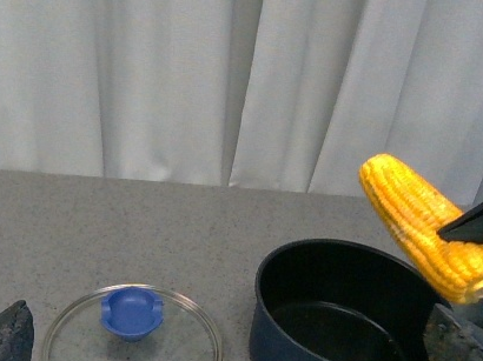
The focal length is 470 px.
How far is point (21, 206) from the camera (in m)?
0.655
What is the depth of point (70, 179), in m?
0.727
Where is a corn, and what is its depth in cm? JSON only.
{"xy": [463, 272], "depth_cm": 27.2}
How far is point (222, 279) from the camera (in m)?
0.550
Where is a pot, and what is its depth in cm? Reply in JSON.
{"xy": [341, 316], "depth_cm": 49.8}
